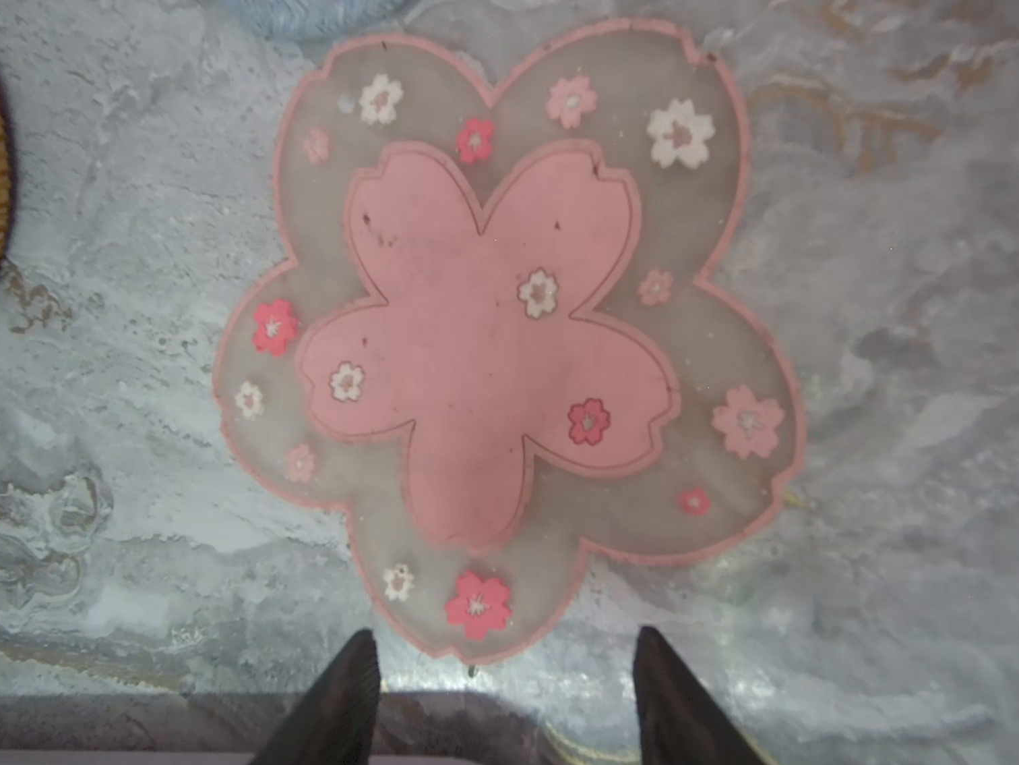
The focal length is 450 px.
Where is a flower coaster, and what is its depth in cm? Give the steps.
Pixel: (496, 375)
Edge pixels: (215, 390), (723, 292)
Apparent size = sqrt((723 - 215)^2 + (390 - 292)^2) = 517 px
Real size: about 14.0 cm
Distance from the camera = focal length * real size / apparent size = 450 * 14.0 / 517 = 12.2 cm
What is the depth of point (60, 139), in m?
0.14
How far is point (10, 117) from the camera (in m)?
0.15
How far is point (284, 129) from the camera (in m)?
0.12
